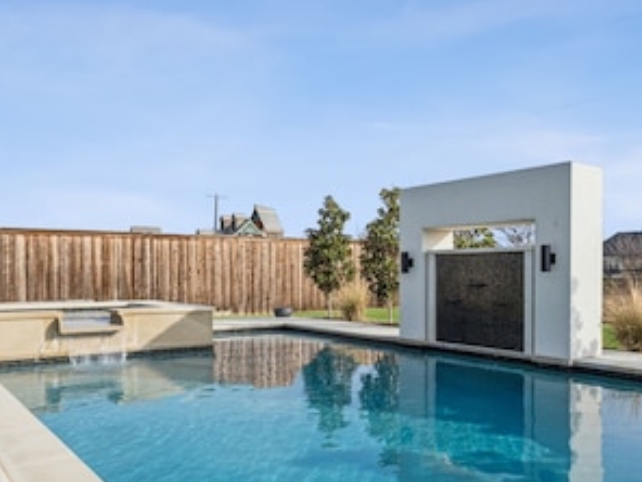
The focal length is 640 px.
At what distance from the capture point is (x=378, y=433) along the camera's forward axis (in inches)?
247

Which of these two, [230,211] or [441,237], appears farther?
[230,211]

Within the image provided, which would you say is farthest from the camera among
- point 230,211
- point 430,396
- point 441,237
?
point 230,211

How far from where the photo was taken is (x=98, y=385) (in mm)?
9470

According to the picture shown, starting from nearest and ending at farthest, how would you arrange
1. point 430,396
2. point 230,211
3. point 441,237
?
point 430,396, point 441,237, point 230,211

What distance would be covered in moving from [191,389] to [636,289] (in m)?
7.84

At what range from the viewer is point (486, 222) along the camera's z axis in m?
10.8

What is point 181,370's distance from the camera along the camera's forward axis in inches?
418

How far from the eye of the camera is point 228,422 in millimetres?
6969

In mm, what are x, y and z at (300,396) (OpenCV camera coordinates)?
(-226, 1981, 8223)

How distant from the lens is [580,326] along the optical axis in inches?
366

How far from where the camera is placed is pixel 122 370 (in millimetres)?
10840

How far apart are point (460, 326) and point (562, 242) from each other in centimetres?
287

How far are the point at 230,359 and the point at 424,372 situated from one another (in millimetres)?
3599

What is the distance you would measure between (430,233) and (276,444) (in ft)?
23.3

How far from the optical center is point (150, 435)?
6.55 meters

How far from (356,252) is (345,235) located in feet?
7.48

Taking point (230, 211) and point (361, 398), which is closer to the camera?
point (361, 398)

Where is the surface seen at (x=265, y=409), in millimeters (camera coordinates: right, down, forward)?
(-595, 1945, 7523)

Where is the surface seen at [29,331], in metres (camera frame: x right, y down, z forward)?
(-4.62, 1.52, 11.66)

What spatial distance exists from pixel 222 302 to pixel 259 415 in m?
11.7

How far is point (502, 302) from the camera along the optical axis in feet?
34.9
